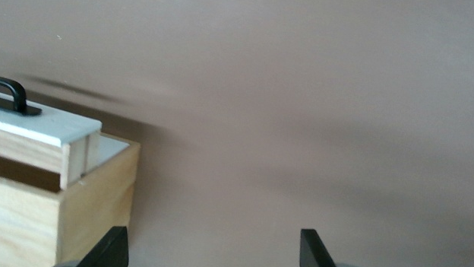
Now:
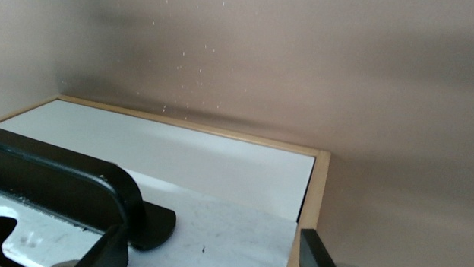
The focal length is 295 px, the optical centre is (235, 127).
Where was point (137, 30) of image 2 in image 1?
[40, 66]
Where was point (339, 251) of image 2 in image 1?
[147, 208]
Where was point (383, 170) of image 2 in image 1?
[165, 155]
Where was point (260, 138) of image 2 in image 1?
[104, 135]
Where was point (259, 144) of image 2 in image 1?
[102, 137]
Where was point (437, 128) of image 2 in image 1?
[184, 134]
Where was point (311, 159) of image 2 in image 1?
[127, 145]
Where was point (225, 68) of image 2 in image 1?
[89, 95]
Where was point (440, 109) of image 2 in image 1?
[185, 125]
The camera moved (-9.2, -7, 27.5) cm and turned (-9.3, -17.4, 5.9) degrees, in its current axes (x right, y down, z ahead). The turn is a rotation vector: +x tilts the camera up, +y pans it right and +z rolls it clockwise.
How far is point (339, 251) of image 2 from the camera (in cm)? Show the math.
Same point in image 1: (147, 208)
Lens distortion: small
With the camera's turn undone = (147, 208) rotated by (9.3, 17.4, -5.9) degrees = (246, 159)
Parallax in x = 246 - 339 = -93 px
Pixels from centre = 246 - 235 = 11 px
Depth = (focal length * move right - pixels from centre * move ahead) / parallax = (295 * (-9.2) - 11 * 27.5) / (-93) = (-2714 - 302.5) / (-93) = -3016.5 / (-93) = 32.4 cm
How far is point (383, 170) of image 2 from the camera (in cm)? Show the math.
Same point in image 1: (165, 155)
Lens distortion: small
With the camera's turn undone = (165, 155) rotated by (9.3, 17.4, -5.9) degrees = (257, 109)
Parallax in x = 257 - 383 = -126 px
Pixels from centre = 257 - 235 = 22 px
Depth = (focal length * move right - pixels from centre * move ahead) / parallax = (295 * (-9.2) - 22 * 27.5) / (-126) = (-2714 - 605) / (-126) = -3319 / (-126) = 26.3 cm
